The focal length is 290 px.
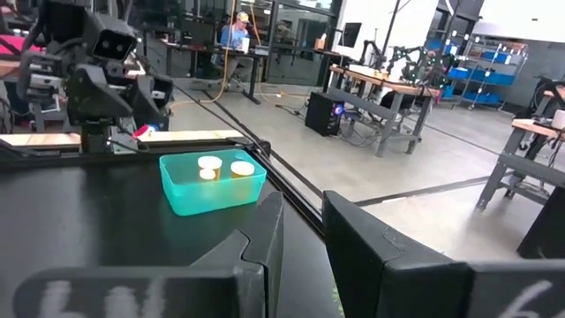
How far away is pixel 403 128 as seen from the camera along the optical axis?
12.092 ft

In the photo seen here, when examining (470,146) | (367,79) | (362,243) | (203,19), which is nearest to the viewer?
(362,243)

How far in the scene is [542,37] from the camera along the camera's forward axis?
477.9 cm

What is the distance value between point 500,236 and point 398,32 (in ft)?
8.844

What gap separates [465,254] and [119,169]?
2.092 metres

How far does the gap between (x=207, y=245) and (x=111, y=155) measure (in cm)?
34.1

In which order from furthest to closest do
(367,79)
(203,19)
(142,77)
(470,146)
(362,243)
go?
(470,146) → (203,19) → (367,79) → (142,77) → (362,243)

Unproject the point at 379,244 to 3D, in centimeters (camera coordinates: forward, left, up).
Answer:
(6.7, -2.3, -2.1)

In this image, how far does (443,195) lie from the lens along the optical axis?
2.620m

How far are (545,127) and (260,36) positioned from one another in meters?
3.676

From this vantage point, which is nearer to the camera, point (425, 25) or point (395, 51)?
point (395, 51)

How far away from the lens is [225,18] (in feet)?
12.966

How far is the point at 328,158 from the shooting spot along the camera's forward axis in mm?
3014

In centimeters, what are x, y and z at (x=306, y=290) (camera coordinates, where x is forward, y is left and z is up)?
(40.1, -3.6, -18.6)

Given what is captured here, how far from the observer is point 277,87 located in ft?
17.816

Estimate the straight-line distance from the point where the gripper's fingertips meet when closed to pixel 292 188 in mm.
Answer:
524

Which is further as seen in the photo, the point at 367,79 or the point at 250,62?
the point at 250,62

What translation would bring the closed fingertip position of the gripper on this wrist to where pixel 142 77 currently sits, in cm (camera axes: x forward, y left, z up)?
(28.5, 20.0, 12.7)

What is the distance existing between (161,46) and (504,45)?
5941 millimetres

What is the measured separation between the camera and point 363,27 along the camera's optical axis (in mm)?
3732

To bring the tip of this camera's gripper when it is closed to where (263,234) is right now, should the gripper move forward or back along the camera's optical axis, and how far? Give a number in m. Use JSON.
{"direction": "back", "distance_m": 0.037}

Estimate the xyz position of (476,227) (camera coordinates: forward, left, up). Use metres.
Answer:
(2.209, -1.511, -0.547)

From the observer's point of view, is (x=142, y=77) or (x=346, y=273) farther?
(x=142, y=77)

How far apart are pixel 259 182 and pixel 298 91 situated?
507.5 cm

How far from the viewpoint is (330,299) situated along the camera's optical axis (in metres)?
0.391

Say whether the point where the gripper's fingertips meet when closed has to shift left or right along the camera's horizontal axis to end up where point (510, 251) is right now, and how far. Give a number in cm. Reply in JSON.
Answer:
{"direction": "right", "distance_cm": 158.7}

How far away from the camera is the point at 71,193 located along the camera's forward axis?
51.0 centimetres
